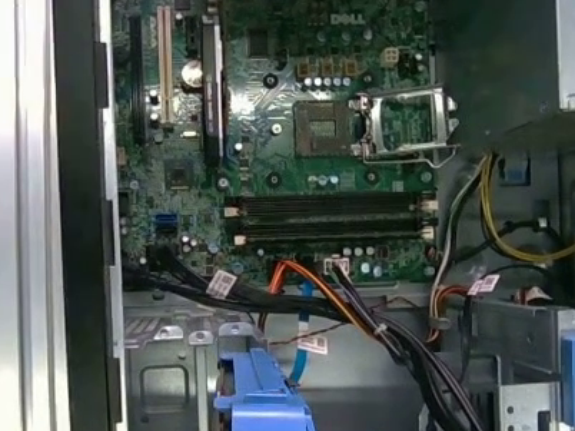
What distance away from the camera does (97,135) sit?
0.878ft

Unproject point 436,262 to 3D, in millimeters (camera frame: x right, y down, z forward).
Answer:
(115, 38, 454)

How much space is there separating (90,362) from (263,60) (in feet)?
0.91

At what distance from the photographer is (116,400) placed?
26.4 cm

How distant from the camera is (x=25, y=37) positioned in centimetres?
44.0

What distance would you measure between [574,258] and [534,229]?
0.123ft

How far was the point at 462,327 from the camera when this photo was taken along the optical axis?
39.0 centimetres

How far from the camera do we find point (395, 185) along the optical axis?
0.46 meters

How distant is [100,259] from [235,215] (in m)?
0.17

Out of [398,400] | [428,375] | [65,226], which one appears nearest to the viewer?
[65,226]

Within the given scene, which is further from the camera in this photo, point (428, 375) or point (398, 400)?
point (398, 400)

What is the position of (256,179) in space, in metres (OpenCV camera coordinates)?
(-0.024, -0.027, 0.440)

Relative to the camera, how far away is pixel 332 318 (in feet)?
1.28

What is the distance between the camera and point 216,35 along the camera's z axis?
0.37m

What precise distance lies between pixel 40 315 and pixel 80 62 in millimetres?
233

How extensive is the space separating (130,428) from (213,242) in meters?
0.16

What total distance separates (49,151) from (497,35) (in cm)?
32.9

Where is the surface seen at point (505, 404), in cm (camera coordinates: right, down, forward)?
(11.5, 10.0, 30.2)

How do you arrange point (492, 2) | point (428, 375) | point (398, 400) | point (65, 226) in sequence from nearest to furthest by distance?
point (65, 226), point (428, 375), point (492, 2), point (398, 400)

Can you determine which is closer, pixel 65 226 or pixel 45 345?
pixel 65 226

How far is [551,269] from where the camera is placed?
0.46 m

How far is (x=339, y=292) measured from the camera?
401 mm

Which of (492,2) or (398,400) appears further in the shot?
(398,400)
